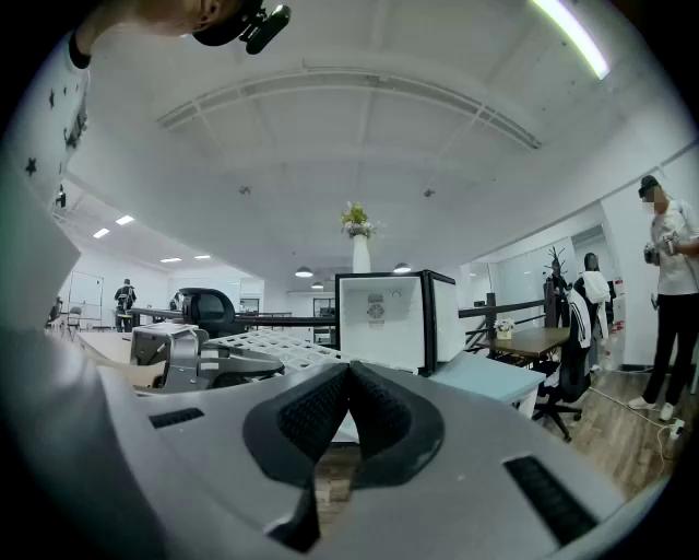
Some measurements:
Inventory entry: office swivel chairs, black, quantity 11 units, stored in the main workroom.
Prompt: As seen in the photo, which lies farther from the camera: the point at column 262, row 197 or the spot near column 382, row 318?
Response: the point at column 262, row 197

Prompt: Tell me the distance from the viewpoint to the point at column 492, row 182. No need to be exact.
Response: 8 feet

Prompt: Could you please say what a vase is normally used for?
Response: A vase is normally used for holding and displaying flowers.

Prompt: Could you work out the distance between the point at column 440, row 154 and the spot near column 382, row 318? No need to be exact.
Response: 10 feet

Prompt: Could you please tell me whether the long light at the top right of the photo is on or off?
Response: The long light is on.

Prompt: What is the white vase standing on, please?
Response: The black-and-white box

Prompt: For this image, determine the depth of the point at column 269, row 168. No need to be exact.
Response: 8 feet

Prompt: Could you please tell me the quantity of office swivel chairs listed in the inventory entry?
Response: 11 units

